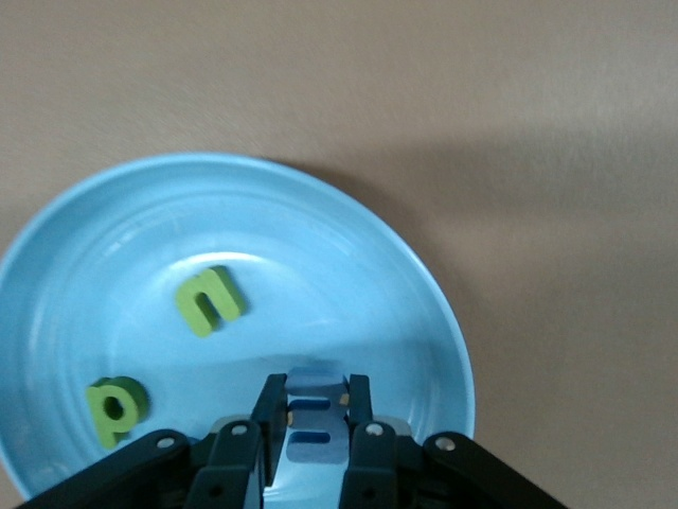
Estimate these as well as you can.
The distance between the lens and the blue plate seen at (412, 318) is 16.0 centimetres.
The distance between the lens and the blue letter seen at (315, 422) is 15.2 centimetres.
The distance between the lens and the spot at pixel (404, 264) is 14.6 centimetres.
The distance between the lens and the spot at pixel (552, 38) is 15.0 centimetres.
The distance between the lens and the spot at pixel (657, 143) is 15.5 centimetres.
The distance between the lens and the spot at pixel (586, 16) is 14.8 centimetres.
